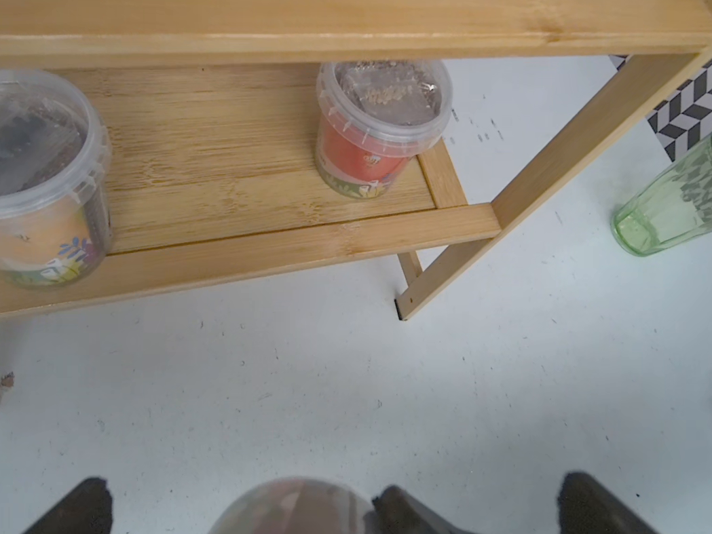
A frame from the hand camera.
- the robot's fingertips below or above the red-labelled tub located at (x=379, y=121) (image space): below
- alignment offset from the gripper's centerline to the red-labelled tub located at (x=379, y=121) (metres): 0.034 to the right; 0.029 up
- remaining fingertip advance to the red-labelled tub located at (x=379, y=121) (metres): 0.157
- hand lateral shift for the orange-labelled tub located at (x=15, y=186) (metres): 0.105 to the left
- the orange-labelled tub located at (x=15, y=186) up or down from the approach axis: up
